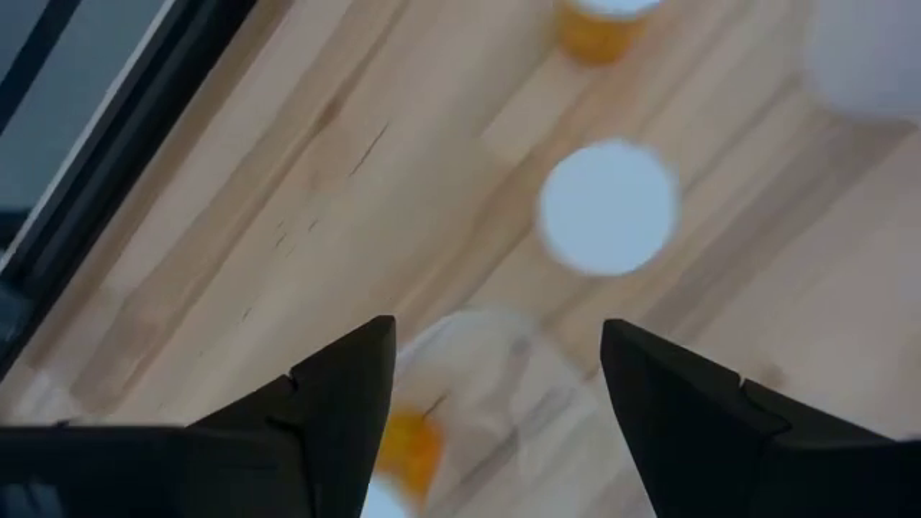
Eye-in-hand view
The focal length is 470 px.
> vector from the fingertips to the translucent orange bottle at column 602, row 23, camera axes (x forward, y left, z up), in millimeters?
(52, -38, 103)
